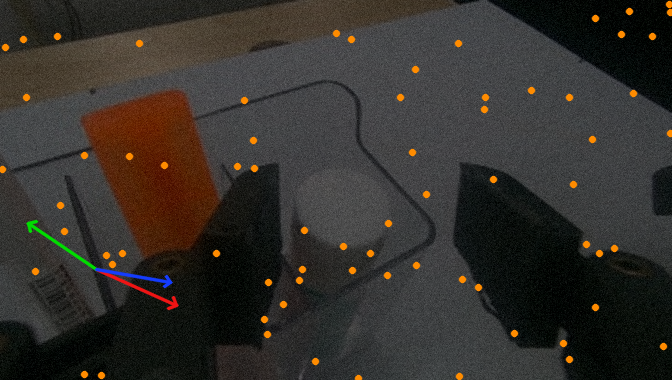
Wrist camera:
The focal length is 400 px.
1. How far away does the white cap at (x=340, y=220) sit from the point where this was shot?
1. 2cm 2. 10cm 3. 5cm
2
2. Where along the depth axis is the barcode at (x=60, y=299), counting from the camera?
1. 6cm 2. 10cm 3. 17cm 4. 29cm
2
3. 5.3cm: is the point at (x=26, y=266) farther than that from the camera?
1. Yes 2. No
1
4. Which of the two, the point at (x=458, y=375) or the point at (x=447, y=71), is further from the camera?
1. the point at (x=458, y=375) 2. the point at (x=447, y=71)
2
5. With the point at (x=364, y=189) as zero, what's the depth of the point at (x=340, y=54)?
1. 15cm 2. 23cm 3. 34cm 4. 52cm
2
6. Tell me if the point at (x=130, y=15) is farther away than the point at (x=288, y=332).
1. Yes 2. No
1
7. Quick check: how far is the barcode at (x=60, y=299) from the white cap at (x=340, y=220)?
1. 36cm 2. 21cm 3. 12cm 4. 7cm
4
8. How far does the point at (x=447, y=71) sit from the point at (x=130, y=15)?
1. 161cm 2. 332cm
1
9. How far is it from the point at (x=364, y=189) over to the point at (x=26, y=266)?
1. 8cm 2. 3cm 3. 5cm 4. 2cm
1
